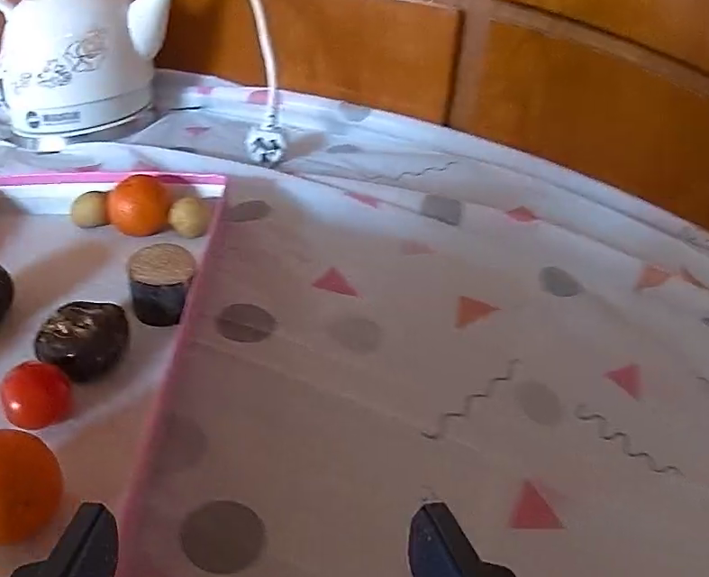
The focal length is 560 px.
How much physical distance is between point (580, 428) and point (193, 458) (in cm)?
19.1

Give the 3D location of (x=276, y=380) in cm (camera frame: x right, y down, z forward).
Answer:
(-3.6, 4.2, 25.0)

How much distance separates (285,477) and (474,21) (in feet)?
1.40

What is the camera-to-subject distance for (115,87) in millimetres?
450

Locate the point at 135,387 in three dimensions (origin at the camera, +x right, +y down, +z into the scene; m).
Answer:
(-0.096, 0.043, 0.227)

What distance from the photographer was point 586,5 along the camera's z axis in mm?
406

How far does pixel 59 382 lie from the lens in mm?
199

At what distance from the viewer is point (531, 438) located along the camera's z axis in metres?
0.25

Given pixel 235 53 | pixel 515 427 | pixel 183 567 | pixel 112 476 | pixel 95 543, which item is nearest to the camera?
pixel 95 543

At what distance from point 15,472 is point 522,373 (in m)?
0.25

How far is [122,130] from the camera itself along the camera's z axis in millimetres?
477

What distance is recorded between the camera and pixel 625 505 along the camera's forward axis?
0.23 metres

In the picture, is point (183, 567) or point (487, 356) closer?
point (183, 567)

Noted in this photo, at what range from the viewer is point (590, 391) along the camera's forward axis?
28.7cm

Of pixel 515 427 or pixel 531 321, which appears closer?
pixel 515 427

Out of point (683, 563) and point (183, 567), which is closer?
point (183, 567)

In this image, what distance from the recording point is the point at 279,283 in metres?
0.31

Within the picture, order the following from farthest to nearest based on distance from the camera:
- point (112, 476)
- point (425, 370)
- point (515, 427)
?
point (425, 370), point (515, 427), point (112, 476)

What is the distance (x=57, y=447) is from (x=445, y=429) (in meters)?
0.17

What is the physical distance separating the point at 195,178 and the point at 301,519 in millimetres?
236

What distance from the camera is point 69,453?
193 millimetres

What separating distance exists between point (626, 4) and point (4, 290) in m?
0.51

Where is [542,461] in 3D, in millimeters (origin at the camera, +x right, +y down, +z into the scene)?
(90, 77, 240)
